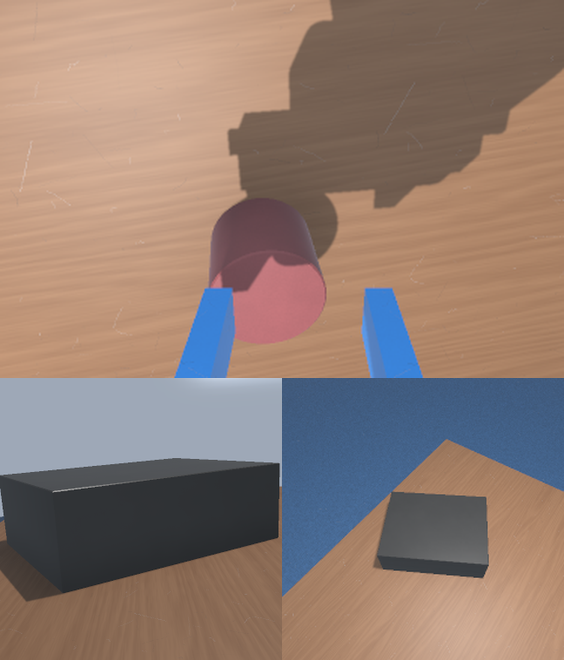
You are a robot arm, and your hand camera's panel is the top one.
The remaining forward travel before the fingers are even with the cylinder @ x=267, y=270 is 2 cm.
From the hand's current position, the cylinder @ x=267, y=270 is to the left.
